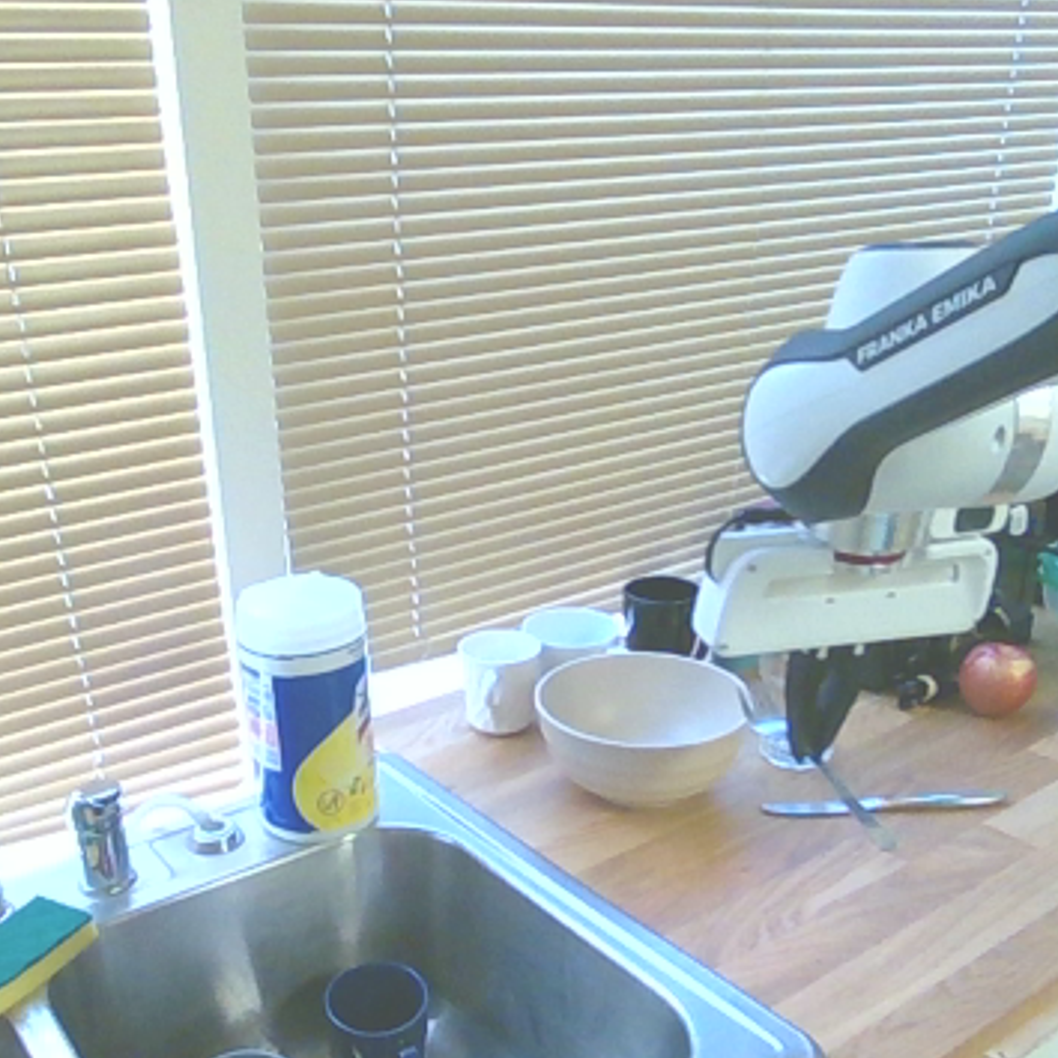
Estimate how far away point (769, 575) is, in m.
0.75
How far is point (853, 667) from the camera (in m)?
0.80
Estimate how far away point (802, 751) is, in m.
0.83
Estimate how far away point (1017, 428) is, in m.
0.59
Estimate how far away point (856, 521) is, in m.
0.71
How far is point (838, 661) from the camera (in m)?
0.79
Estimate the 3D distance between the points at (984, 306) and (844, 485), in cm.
11.4
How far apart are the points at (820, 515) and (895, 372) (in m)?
0.09
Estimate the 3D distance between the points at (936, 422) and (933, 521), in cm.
21.6
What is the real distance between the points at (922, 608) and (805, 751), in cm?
12.4
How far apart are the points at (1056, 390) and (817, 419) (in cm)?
12.7
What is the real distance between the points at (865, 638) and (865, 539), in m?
0.09
